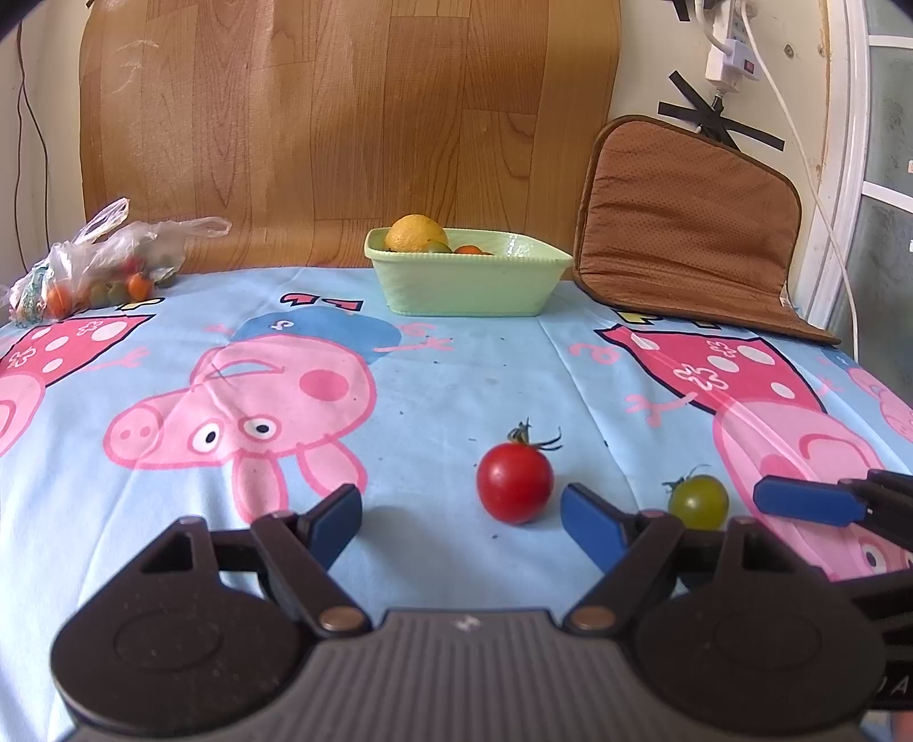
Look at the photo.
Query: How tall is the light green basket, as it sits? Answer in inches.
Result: 2.0
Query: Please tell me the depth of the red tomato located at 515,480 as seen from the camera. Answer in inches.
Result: 5.8
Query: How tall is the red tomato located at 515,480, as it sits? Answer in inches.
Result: 1.0
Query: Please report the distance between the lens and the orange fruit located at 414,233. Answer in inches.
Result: 14.5
